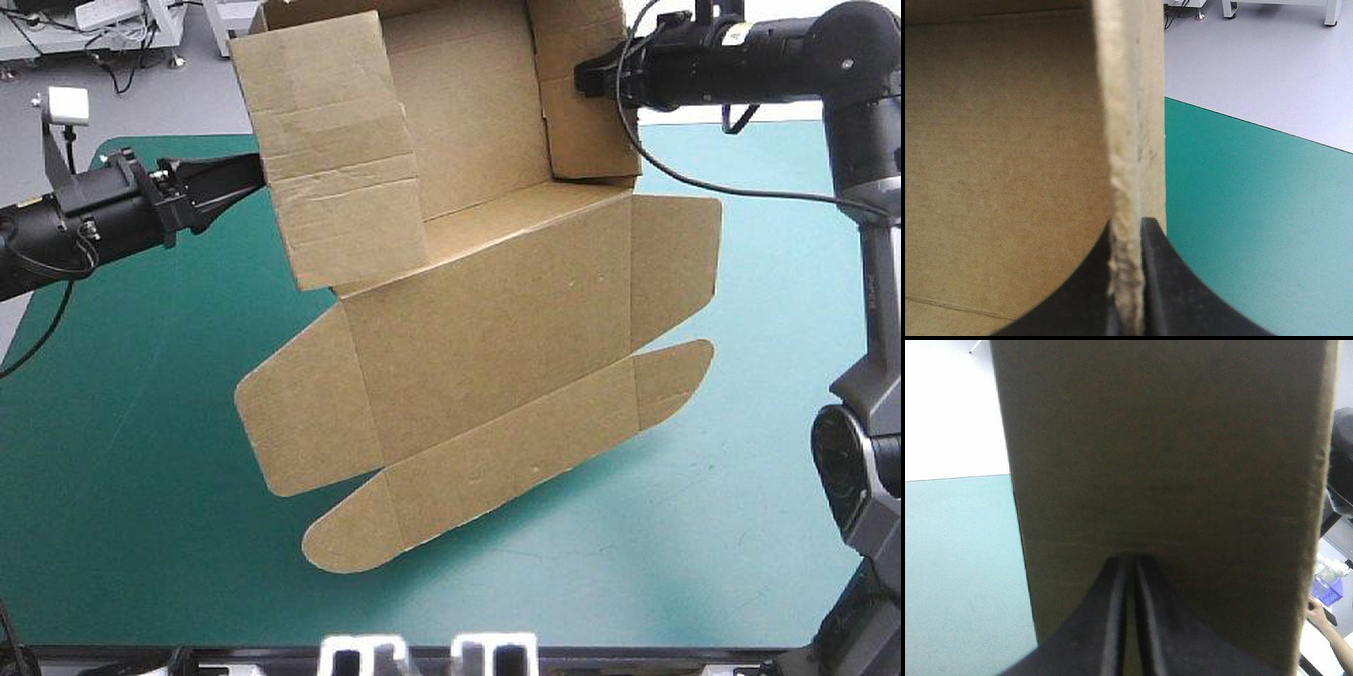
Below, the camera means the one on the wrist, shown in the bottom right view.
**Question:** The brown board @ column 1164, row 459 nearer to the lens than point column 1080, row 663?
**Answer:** no

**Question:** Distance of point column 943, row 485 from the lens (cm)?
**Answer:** approximately 65.3 cm

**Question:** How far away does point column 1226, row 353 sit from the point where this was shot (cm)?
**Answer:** approximately 9.3 cm

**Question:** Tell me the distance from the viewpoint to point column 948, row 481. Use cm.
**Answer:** approximately 67.1 cm

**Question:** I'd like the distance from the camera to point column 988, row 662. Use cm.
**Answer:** approximately 45.8 cm

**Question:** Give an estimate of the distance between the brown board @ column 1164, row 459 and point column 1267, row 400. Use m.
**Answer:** approximately 0.032 m

